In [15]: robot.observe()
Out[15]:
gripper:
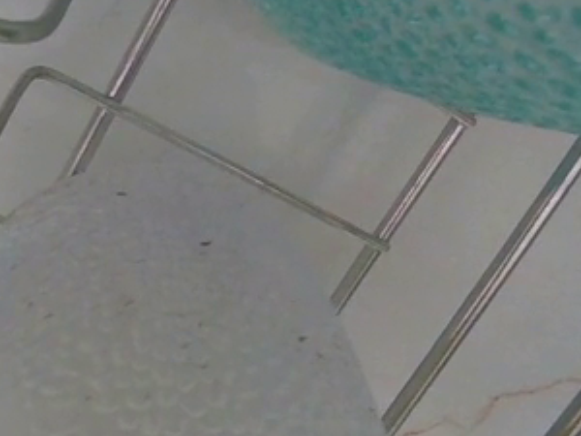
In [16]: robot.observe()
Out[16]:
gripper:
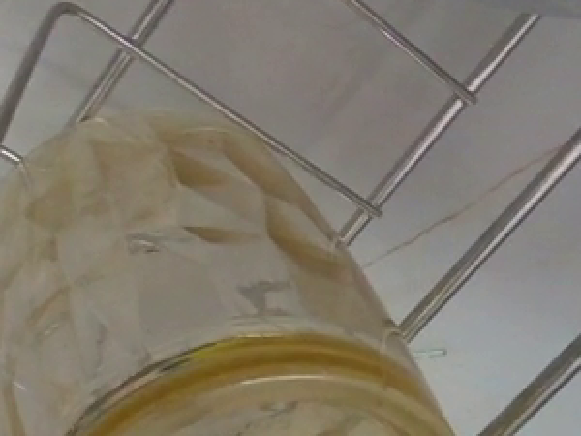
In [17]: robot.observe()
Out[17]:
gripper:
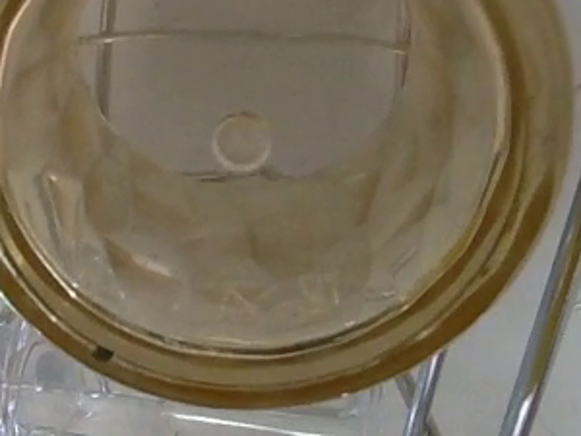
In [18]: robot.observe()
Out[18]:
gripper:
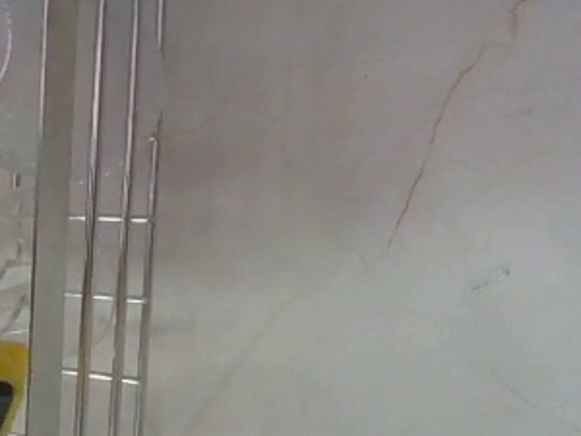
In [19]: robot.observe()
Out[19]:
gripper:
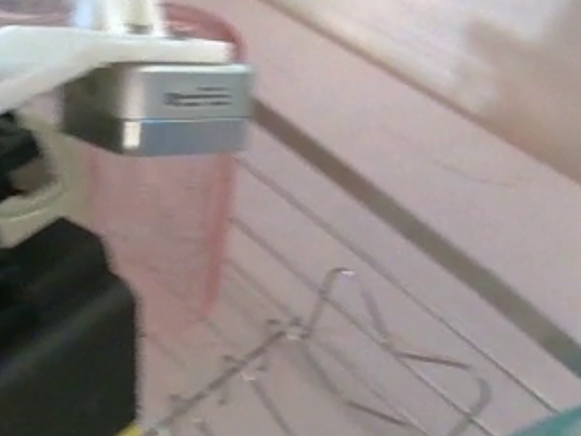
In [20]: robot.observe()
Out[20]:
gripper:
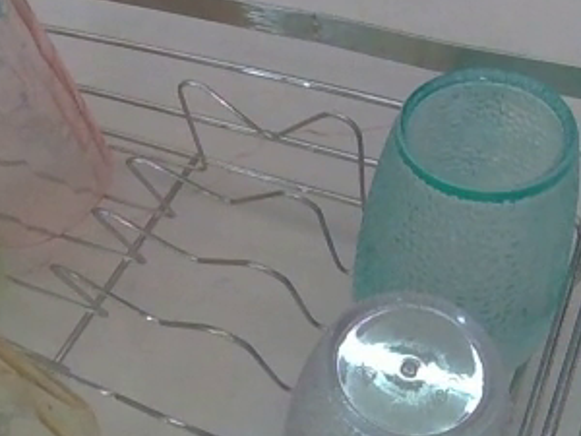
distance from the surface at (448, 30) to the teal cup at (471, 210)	0.261 m
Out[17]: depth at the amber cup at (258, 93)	0.171 m
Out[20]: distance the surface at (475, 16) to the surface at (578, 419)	0.254 m
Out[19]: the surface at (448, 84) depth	0.629 m
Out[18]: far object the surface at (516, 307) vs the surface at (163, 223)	the surface at (163, 223)
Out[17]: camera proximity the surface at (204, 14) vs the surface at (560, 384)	the surface at (204, 14)
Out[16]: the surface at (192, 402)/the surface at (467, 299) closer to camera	the surface at (192, 402)
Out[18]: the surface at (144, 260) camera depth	0.302 m
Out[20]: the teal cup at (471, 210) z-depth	0.235 m
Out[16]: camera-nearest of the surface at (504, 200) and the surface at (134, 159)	the surface at (134, 159)
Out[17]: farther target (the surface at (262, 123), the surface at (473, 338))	the surface at (473, 338)
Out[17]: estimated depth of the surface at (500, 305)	0.196 m
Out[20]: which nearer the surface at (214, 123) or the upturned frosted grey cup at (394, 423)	the upturned frosted grey cup at (394, 423)
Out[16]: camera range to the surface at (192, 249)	0.099 m
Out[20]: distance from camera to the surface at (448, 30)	0.470 m
